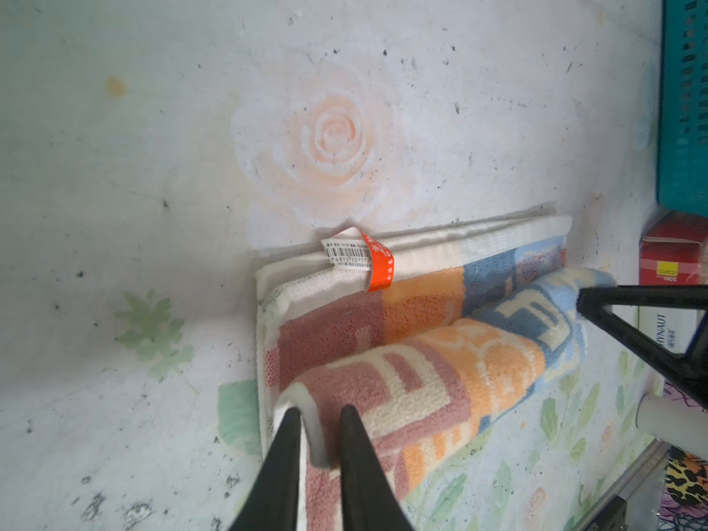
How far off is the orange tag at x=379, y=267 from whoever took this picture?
around 14.5cm
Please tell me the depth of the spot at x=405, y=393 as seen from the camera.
around 11.2cm
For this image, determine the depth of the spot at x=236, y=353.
around 12.7cm
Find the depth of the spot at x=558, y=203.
around 26.3cm
